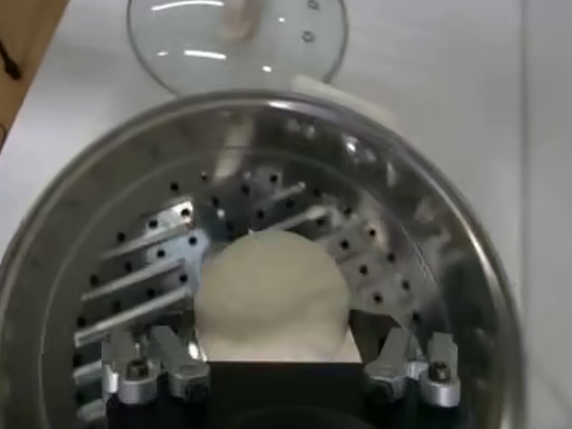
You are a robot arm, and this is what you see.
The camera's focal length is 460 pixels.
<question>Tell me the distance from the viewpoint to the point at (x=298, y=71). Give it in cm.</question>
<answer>Roughly 56.8 cm.</answer>
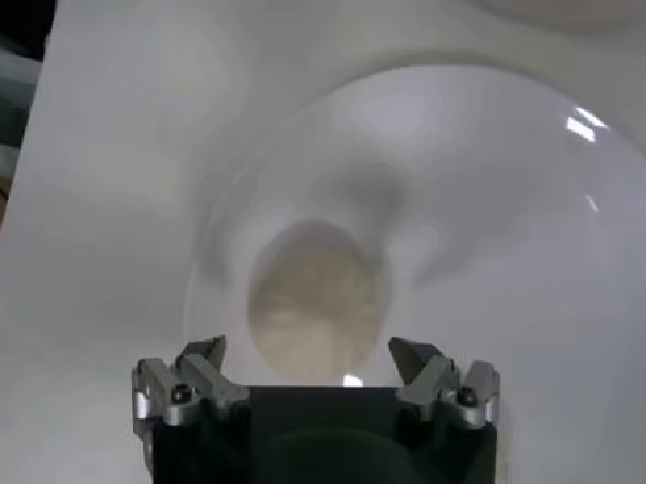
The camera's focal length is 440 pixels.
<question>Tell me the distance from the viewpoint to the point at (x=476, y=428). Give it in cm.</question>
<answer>Roughly 15.3 cm.</answer>
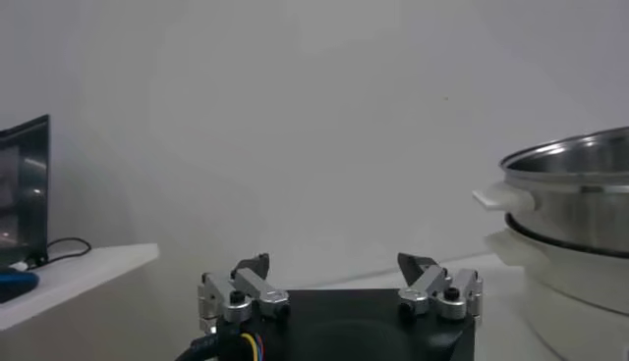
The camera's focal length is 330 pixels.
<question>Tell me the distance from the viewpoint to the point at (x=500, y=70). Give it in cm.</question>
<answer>Roughly 60.6 cm.</answer>
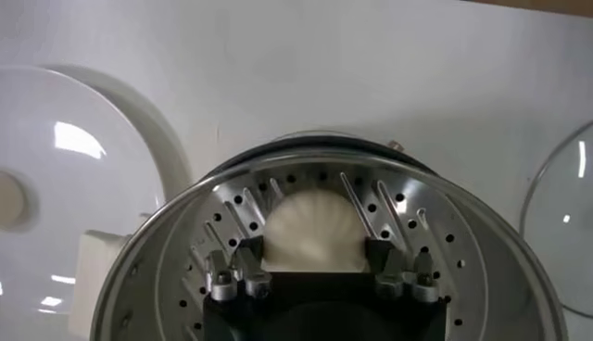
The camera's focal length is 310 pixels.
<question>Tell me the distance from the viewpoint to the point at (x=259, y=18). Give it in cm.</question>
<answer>Roughly 35.3 cm.</answer>
